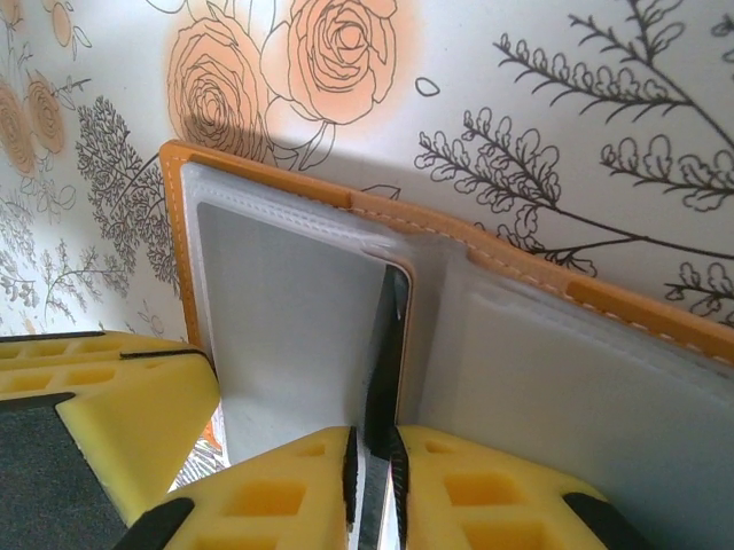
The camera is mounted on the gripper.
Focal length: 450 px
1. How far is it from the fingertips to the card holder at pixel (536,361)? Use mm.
44
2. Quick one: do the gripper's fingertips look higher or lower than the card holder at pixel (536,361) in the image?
lower
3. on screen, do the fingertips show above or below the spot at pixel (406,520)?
above
